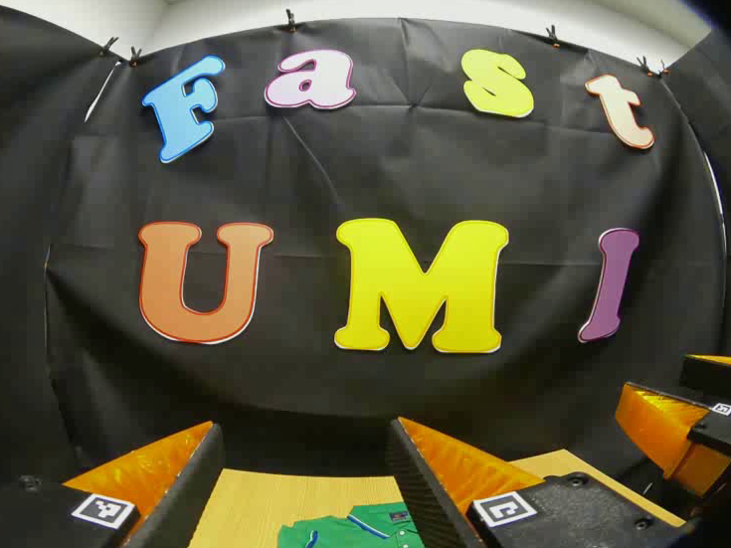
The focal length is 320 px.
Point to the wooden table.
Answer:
[235, 534]

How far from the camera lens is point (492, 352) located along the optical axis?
61.3 centimetres

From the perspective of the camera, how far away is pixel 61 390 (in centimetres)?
47.9

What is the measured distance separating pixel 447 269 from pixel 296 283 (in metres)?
0.297

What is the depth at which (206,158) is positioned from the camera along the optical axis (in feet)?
1.996

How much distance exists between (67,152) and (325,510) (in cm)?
115.9

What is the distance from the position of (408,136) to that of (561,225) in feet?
1.313

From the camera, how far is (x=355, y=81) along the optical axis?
63.5 centimetres

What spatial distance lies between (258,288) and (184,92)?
630 mm

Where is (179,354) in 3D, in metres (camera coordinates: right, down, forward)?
(-0.379, 0.192, 0.558)

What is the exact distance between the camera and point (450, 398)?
61.6 centimetres

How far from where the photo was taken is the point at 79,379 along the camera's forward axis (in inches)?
19.65

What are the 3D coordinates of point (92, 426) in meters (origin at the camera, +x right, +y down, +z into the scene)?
(-0.667, 0.446, 0.493)

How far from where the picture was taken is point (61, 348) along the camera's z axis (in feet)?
1.620

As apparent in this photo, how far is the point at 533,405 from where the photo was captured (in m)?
0.619
